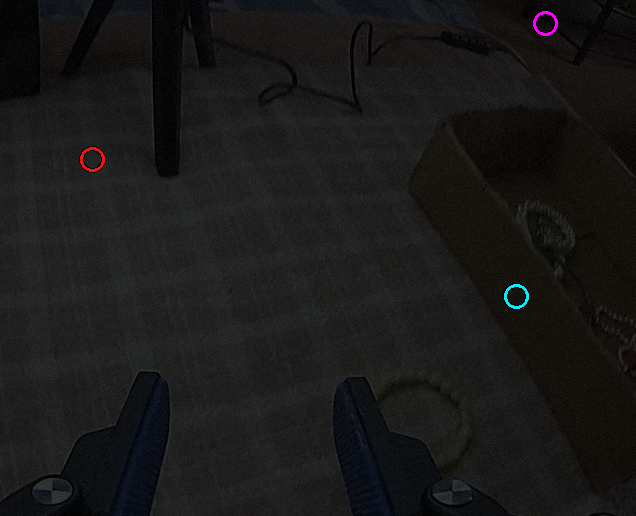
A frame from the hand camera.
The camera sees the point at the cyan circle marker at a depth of 305 mm.
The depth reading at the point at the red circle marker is 315 mm.
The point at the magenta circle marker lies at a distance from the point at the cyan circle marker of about 1995 mm.
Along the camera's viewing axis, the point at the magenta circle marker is 1864 mm out.
